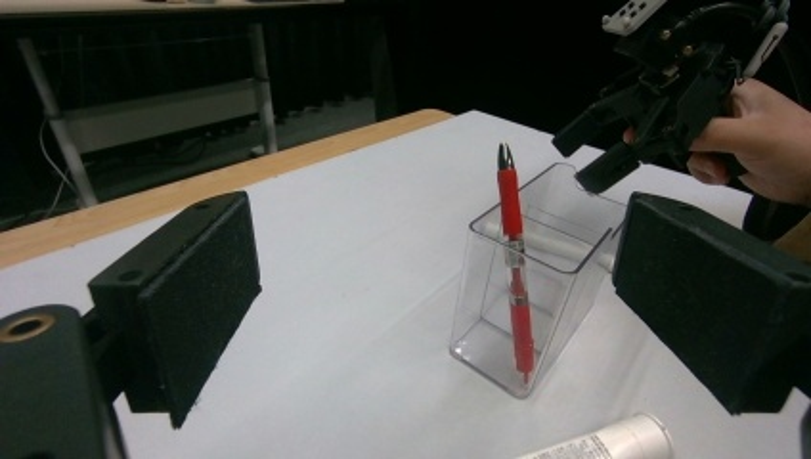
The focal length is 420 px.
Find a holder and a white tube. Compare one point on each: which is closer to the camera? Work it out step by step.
Holder: at (572, 218), depth ≈ 31.5 cm
White tube: at (634, 438), depth ≈ 21.4 cm
Depths: 21.4 < 31.5
Answer: white tube
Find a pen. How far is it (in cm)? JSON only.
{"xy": [507, 176], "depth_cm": 24.2}
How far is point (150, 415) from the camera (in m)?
0.24
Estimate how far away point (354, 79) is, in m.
2.71
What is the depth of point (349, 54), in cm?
258.9
